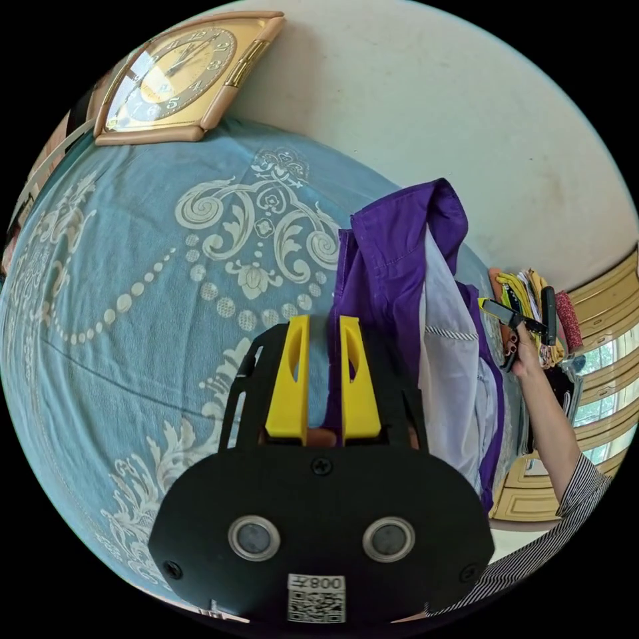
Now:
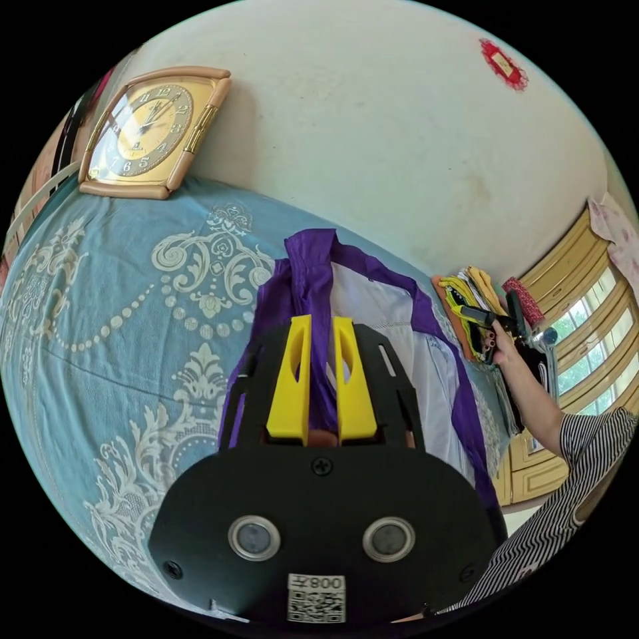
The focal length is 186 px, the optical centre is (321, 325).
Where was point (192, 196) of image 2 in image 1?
[233, 137]
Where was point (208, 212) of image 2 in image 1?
[253, 156]
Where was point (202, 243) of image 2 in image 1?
[245, 194]
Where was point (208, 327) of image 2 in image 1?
[249, 313]
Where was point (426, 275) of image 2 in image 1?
[485, 266]
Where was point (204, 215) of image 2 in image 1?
[247, 159]
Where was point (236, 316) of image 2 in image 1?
[288, 299]
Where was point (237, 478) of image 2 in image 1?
on the gripper
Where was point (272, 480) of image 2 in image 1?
on the gripper
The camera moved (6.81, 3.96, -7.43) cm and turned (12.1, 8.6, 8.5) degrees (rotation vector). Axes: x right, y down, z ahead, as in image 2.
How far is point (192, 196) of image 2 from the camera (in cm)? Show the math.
Same point in image 1: (233, 137)
Lens distortion: too large to triangulate
Depth ~ 37.5 cm
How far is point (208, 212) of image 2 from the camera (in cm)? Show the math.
Same point in image 1: (253, 156)
Lens distortion: too large to triangulate
Depth ~ 37.3 cm
